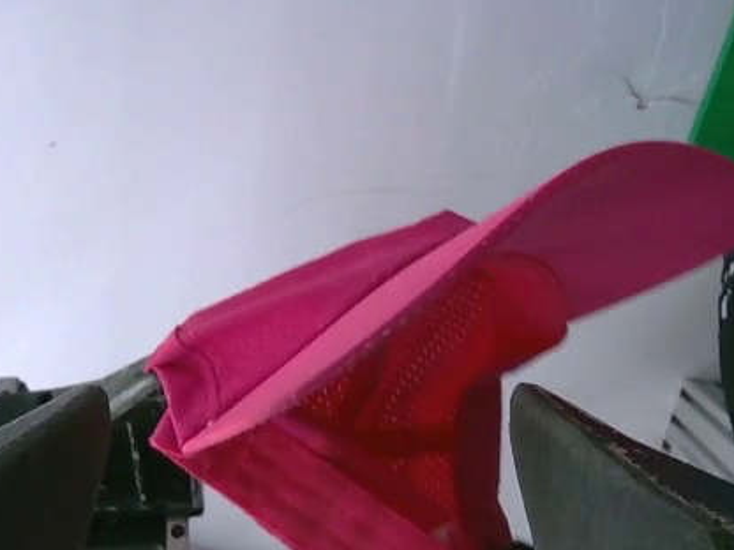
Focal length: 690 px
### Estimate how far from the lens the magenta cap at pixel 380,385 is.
240 mm.

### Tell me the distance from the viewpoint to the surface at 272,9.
602 mm.

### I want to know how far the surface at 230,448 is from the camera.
235 mm.

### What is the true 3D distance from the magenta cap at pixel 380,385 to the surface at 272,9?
459 mm.

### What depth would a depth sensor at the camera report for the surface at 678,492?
89 mm.

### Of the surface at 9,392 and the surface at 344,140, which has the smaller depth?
The surface at 9,392.

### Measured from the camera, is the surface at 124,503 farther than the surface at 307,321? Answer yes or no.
Yes.

